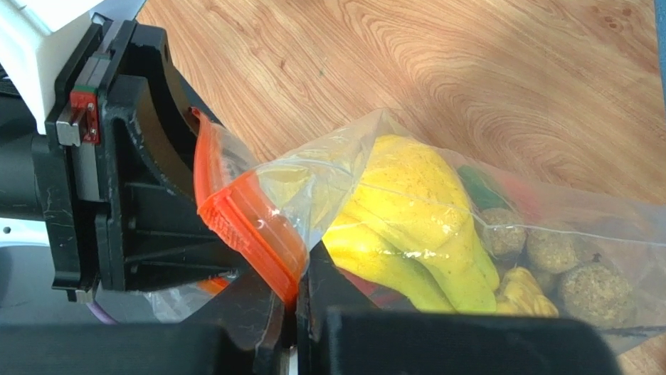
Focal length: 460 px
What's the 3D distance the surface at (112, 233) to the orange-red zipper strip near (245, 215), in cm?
Around 9.7 cm.
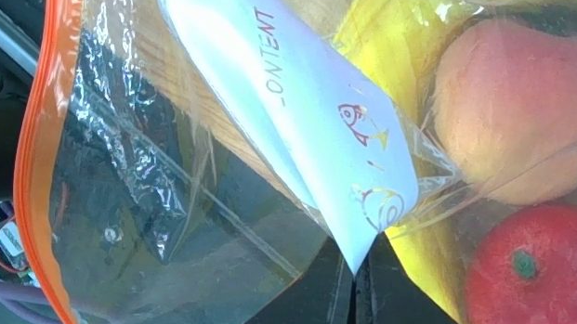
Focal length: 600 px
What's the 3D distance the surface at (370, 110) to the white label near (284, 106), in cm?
Around 1.8 cm.
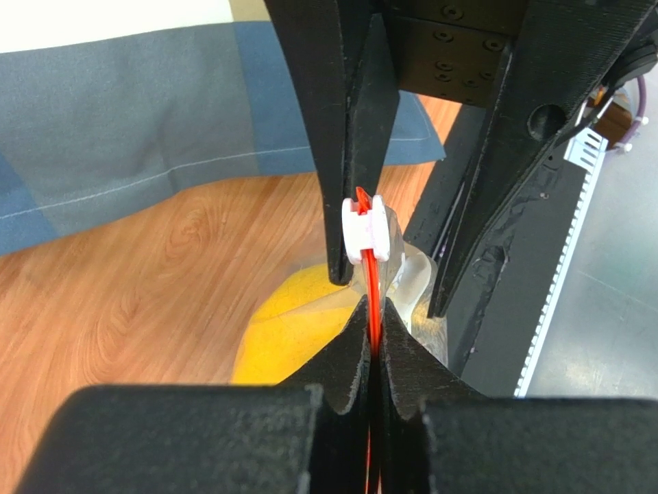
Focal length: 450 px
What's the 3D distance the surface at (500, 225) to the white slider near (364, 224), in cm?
Around 34.3 cm.
